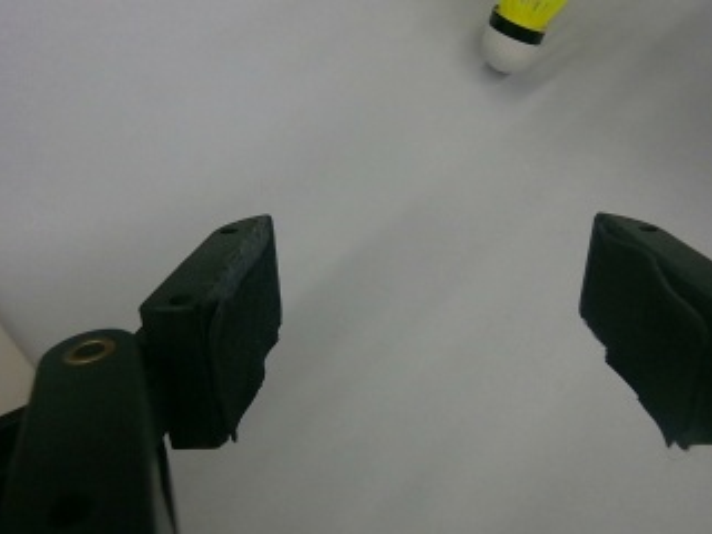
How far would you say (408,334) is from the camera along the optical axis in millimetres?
210

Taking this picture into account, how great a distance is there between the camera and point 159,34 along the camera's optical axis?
0.785 feet

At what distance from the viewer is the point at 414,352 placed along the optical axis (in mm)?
209

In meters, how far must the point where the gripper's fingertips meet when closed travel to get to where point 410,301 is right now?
0.109

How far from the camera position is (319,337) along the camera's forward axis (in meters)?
0.210

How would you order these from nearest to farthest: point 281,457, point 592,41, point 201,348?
point 201,348
point 281,457
point 592,41

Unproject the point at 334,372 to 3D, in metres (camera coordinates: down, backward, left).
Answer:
(0.045, -0.207, 0.008)

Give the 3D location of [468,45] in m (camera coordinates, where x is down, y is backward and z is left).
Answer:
(-0.113, -0.242, -0.058)

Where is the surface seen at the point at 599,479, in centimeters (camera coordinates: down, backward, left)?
(9.1, -19.8, -10.5)

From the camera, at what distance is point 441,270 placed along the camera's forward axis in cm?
21.7

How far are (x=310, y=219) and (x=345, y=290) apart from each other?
0.119 ft

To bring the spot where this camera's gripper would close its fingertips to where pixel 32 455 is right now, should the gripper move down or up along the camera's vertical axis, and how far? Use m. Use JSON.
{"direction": "down", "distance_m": 0.026}

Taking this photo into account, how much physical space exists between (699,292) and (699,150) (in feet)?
0.695

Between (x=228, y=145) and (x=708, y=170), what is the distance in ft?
0.779

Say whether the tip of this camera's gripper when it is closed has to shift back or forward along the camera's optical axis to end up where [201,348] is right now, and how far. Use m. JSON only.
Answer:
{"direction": "back", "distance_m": 0.032}

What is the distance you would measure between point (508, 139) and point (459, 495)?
0.164 metres

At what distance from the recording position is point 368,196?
0.224 metres

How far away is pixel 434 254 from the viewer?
21.8 centimetres

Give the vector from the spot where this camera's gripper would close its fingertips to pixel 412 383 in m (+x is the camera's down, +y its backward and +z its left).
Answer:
(0.055, -0.099, -0.010)

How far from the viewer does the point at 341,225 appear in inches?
8.68

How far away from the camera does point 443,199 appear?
0.735ft

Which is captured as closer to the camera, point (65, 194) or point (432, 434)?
point (432, 434)

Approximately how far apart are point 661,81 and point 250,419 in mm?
262

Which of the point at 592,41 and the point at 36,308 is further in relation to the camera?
the point at 592,41

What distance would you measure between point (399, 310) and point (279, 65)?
0.432ft

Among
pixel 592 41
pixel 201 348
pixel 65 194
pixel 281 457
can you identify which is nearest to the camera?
pixel 201 348

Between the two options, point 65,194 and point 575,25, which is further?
point 575,25
